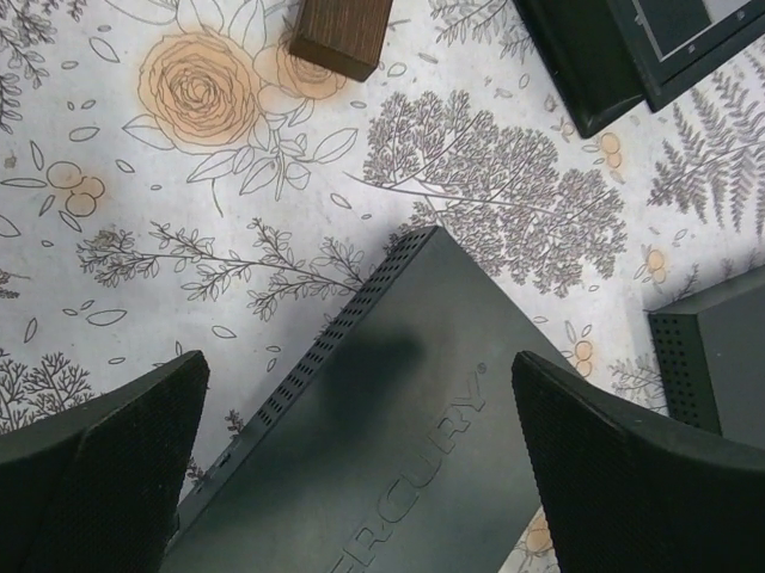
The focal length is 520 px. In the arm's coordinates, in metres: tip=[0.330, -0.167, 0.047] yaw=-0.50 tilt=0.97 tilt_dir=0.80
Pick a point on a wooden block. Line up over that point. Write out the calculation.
Wooden block: at (338, 30)
Spot straight below the gripper: (347, 353)
Offset right in the image ≈ 0.000 m
Offset up in the image ≈ 0.109 m
Image right, in the arm's axes = (cos(yaw), sin(yaw)) = (cos(-0.50), sin(-0.50)) = (0.878, -0.479)
Image up, in the arm's axes = (-sin(yaw), cos(yaw)) = (0.479, 0.878)
Move = offset right × image right + offset up × image up = 0.000 × (0.878, -0.479) + 0.109 × (0.479, 0.878) = (0.052, 0.096) m
Goal = tip + move = (0.330, -0.167) + (0.052, 0.096) = (0.382, -0.071) m
Length of the move = √(0.052² + 0.096²) = 0.109 m
Lined up before moving (within 0.02 m)? 0.109 ≥ 0.02, so no
